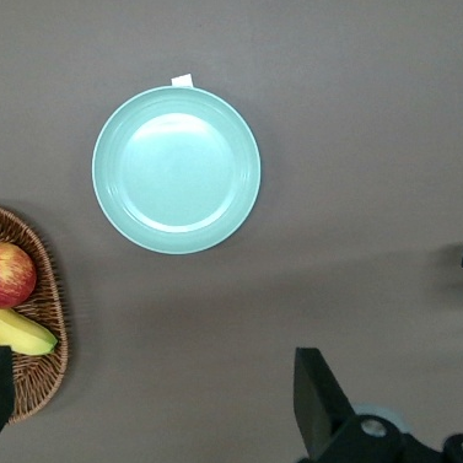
From the apple, the jaws are off to the right as seen in the photo.
compared to the pale mint-green plate near column 175, row 162, the apple is more to the left in this shot.
For the pale mint-green plate near column 175, row 162 versus the apple in the camera frame, the vertical direction is up.
